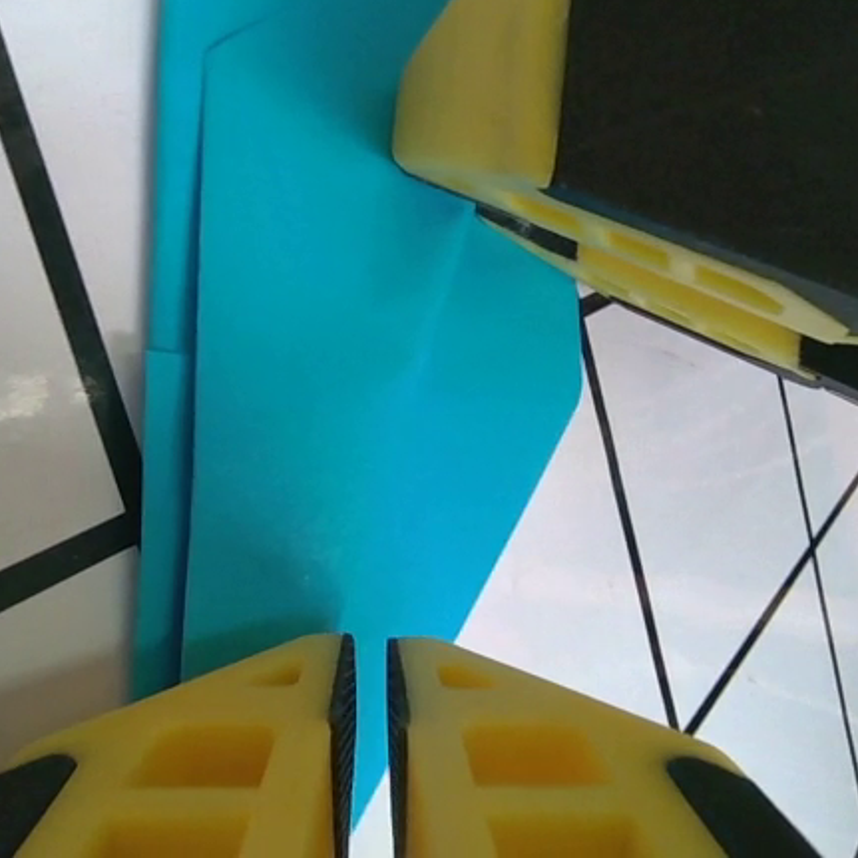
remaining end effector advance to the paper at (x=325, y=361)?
I'd say 0.029 m.
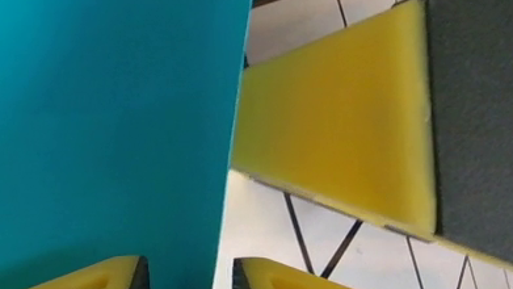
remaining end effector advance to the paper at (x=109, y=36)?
I'd say 0.041 m.
